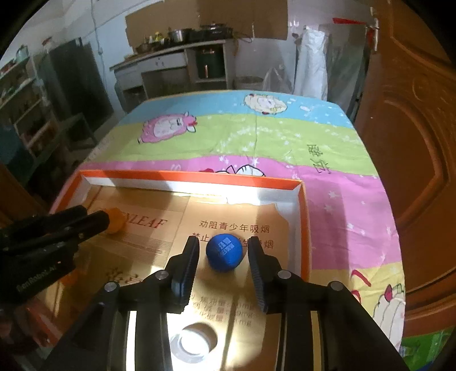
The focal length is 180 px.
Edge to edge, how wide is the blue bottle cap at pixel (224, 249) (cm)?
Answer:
2.9
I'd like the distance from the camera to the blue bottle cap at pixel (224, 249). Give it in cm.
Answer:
13.2
